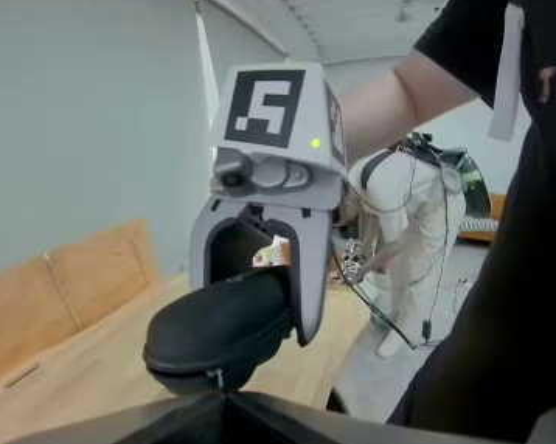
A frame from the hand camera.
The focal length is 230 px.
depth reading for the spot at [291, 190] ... 0.172 m.
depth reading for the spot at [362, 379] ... 1.324 m.
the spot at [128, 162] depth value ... 0.981 m.
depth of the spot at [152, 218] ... 1.108 m.
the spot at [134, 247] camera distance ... 0.762 m.
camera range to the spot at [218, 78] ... 1.681 m.
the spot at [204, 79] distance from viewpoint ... 1.551 m.
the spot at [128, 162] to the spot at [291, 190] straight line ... 1.108 m.
